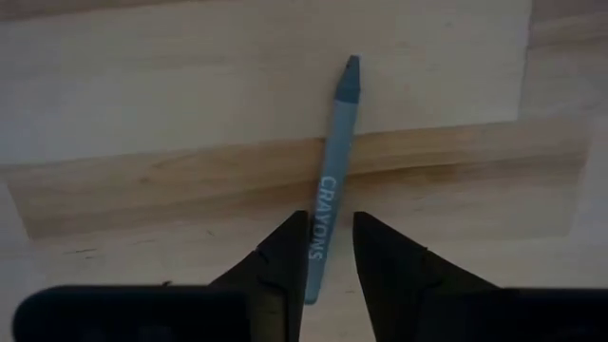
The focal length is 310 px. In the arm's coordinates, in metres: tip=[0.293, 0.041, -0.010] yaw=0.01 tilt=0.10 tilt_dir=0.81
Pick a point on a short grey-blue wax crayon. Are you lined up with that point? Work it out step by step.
Short grey-blue wax crayon: at (331, 180)
Spot straight below the gripper: (333, 226)
Offset right in the picture ≈ -0.002 m
Offset up in the picture ≈ 0.018 m
Picture right, in the arm's axes = (cos(yaw), sin(yaw)) = (cos(0.01), sin(0.01)) = (1.000, 0.010)
Picture up, in the arm's axes = (-sin(yaw), cos(yaw)) = (-0.010, 1.000)
Move = offset right · picture right + offset up · picture up = -0.002 · (1.000, 0.010) + 0.018 · (-0.010, 1.000) = (-0.002, 0.018) m
Target = tip + move = (0.293, 0.041) + (-0.002, 0.018) = (0.291, 0.059) m
Length of the move = √((-0.002)² + 0.018²) = 0.018 m
Lined up (within 0.02 m)? 0.018 < 0.02, so yes
